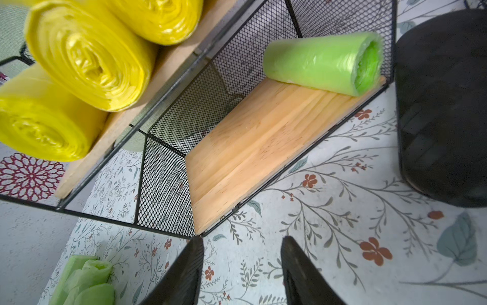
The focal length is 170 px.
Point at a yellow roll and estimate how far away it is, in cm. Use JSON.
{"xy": [85, 48], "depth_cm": 8.4}
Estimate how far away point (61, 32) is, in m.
0.079
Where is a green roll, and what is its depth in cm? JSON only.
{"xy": [335, 62], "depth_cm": 16.6}
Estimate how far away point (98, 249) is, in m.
0.419
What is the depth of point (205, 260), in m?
0.228
